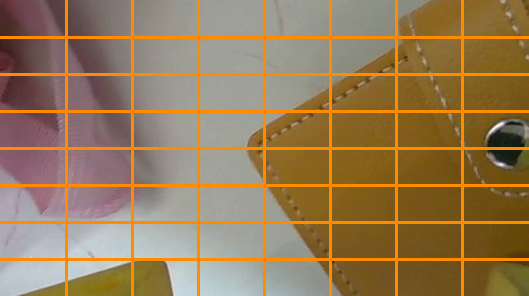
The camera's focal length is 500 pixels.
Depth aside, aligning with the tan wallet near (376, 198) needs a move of 1.0 cm right and 0.9 cm up.
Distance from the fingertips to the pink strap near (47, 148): 10.4 cm.
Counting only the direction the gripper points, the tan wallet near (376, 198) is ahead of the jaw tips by 1.5 cm.
